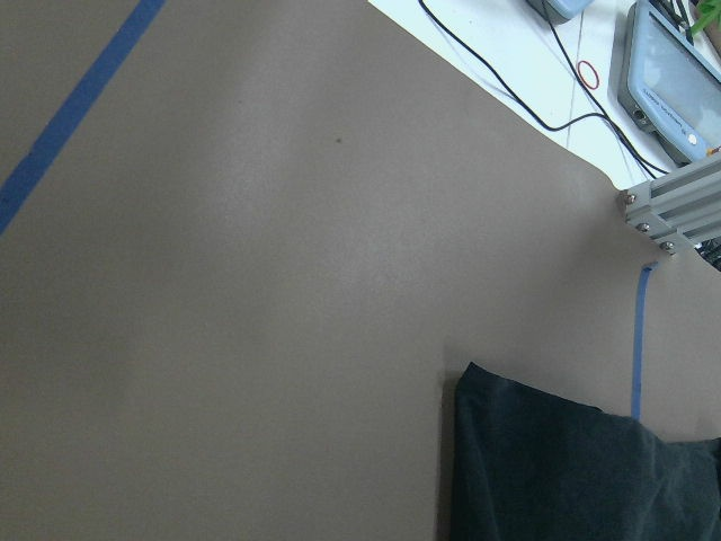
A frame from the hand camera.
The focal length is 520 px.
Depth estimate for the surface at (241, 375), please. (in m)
It's roughly 0.242 metres from the lens.

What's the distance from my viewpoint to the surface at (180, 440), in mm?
It's about 222 millimetres away.

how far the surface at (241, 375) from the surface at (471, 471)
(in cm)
They're about 13.7 centimetres apart.

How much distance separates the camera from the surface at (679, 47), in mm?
Around 779 millimetres.

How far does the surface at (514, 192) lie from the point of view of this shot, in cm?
37.7 centimetres, roughly.

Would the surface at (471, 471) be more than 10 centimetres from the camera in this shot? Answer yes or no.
yes

